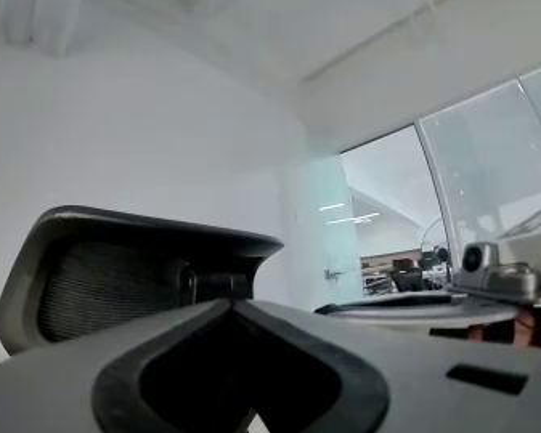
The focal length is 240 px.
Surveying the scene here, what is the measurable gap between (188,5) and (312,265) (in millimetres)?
2663

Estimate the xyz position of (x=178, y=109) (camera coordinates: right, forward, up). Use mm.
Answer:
(-592, 1414, 701)

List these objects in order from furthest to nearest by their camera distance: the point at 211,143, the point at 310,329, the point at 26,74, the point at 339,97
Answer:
the point at 339,97 > the point at 211,143 > the point at 26,74 > the point at 310,329

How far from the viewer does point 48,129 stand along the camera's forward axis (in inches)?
31.64

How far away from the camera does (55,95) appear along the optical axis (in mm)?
834

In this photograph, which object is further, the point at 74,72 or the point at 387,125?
the point at 387,125

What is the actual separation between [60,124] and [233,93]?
4.420 ft

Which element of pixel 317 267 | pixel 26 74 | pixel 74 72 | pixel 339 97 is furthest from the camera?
pixel 339 97

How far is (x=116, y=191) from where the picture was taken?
103.8 cm

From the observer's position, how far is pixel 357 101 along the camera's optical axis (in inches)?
100.92

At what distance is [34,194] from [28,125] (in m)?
0.347

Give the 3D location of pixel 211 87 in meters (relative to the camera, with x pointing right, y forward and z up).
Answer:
(-0.440, 1.661, 0.997)

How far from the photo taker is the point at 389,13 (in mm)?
2082

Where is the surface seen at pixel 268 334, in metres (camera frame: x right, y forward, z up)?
(0.000, 0.085, -0.043)

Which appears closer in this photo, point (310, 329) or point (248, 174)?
point (310, 329)

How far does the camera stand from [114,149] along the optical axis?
1059 millimetres

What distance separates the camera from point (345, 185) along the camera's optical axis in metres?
2.799

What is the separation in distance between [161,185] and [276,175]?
3.317 ft

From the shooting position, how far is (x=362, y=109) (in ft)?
8.363

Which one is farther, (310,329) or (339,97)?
(339,97)

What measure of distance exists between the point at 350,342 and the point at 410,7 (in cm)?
342.8

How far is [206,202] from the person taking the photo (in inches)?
56.28

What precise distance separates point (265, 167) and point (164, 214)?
3.132 ft
